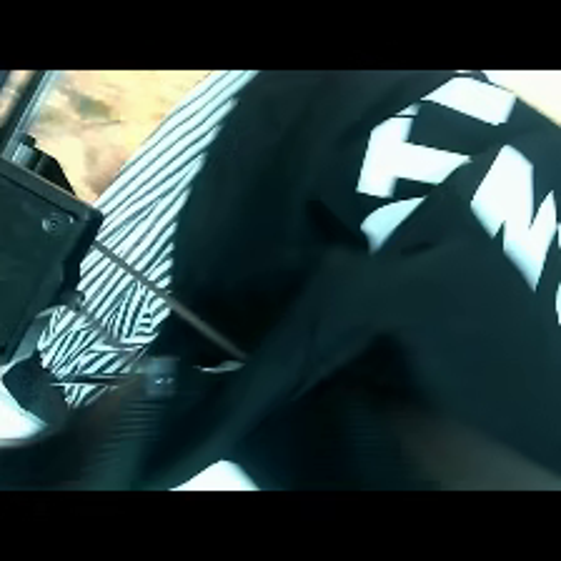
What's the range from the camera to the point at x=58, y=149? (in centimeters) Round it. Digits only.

45

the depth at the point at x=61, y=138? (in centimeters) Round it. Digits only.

45

